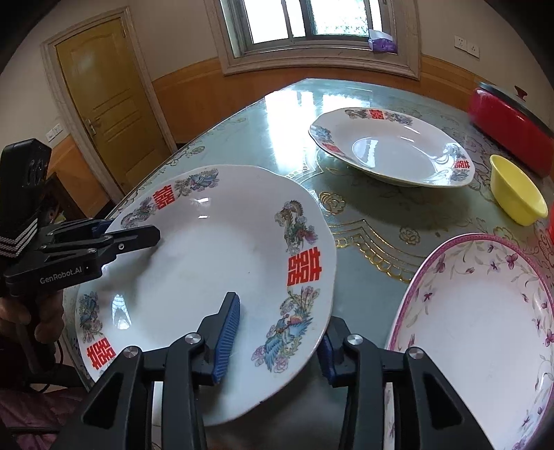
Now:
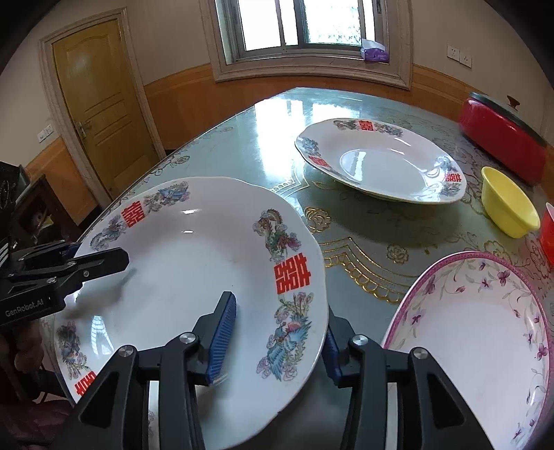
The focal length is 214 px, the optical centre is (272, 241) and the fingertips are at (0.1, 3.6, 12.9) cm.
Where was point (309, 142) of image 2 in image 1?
[322, 130]
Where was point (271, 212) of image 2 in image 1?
[294, 203]
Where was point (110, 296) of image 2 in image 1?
[138, 270]
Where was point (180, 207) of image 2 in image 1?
[206, 193]
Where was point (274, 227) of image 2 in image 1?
[294, 219]
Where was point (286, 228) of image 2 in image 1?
[306, 221]
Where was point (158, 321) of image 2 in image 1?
[176, 300]
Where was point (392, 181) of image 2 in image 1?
[403, 166]
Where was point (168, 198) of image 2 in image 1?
[198, 184]
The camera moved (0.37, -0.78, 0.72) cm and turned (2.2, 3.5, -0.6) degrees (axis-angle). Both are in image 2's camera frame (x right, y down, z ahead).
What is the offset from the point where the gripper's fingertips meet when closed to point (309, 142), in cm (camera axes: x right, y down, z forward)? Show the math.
Match in image 1: (322, 130)
Lens distortion: too large to triangulate
Depth by eye ≈ 22.0 cm
Right of the camera ≈ 4.2 cm
Down from the camera ≈ -11.2 cm
Offset = (right, down, depth) − fingertips = (4.2, -11.2, 22.0) − (0.1, 3.6, 12.9) = (4.1, -14.8, 9.1) cm
Between the fingers? no
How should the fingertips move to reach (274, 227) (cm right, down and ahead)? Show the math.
Match in image 1: (294, 219)
Lens distortion: too large to triangulate
Depth by eye ≈ 13.4 cm
Right of the camera = (x − centre x) × depth ÷ focal length = (274 − 272) × 13.4 ÷ 214 = 0.1 cm
Down from the camera = (y − centre y) × depth ÷ focal length = (227 − 241) × 13.4 ÷ 214 = -0.9 cm
Offset = (right, down, depth) − fingertips = (0.1, -0.9, 13.4) − (0.1, 3.6, 12.9) = (0.0, -4.5, 0.5) cm
Between the fingers? no
